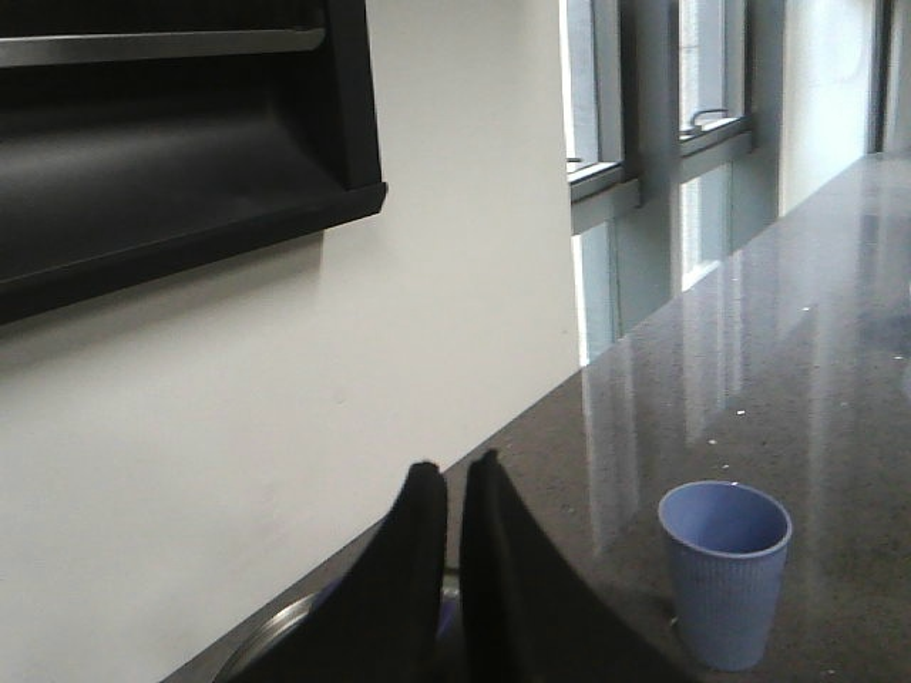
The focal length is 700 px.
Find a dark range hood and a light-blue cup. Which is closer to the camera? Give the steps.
Dark range hood: pixel (178, 135), depth ~ 43.4 cm
Light-blue cup: pixel (726, 527), depth ~ 49.5 cm
Depths: 43.4 < 49.5
Closer: dark range hood
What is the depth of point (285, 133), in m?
0.492
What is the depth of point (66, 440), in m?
0.428
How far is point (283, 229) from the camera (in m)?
0.458
